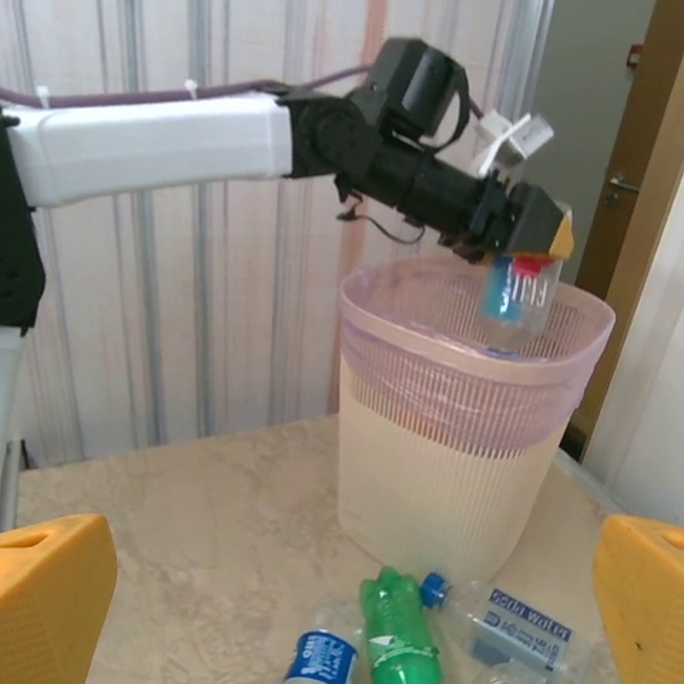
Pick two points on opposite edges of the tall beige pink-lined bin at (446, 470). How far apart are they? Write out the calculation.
True size ≈ 22.7 cm
Edge pixels: (340, 402), (563, 433)
Apparent size = √((563 − 340)² + (433 − 402)²) = 225 px
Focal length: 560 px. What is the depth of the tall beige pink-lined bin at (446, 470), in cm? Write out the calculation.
Depth = focal length × true size / apparent size = 560 × 22.7 / 225 = 56.5 cm
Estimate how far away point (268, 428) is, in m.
0.846
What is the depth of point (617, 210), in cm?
207.2
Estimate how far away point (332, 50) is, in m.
0.715
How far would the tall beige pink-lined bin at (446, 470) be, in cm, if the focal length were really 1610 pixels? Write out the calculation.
Depth = focal length × true size / apparent size = 1610 × 22.7 / 225 = 162.4 cm
